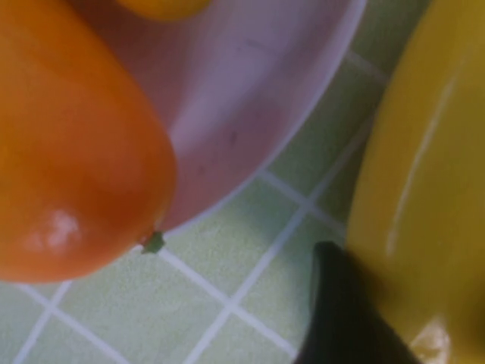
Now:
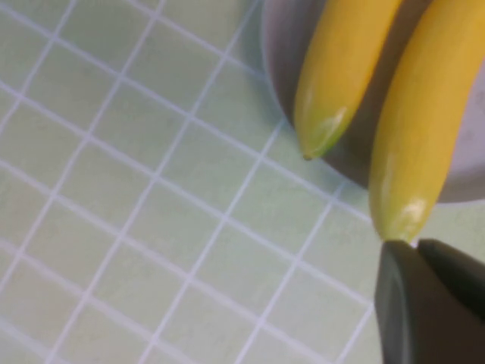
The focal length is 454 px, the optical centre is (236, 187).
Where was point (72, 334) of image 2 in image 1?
out of view
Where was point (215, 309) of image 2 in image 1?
out of view
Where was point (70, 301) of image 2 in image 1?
out of view
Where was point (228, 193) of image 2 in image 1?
out of view
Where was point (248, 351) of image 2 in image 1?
out of view
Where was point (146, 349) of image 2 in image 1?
out of view
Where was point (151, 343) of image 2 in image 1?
out of view
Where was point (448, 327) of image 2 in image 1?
on the gripper
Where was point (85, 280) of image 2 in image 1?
out of view
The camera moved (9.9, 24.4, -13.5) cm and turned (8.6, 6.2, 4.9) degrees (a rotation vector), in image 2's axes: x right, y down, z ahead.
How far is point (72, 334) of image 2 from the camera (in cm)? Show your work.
Match in image 1: out of view, so can't triangulate
Estimated depth: about 27.8 cm
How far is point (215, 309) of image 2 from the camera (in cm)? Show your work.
Match in image 1: out of view, so can't triangulate
Estimated depth: about 27.4 cm
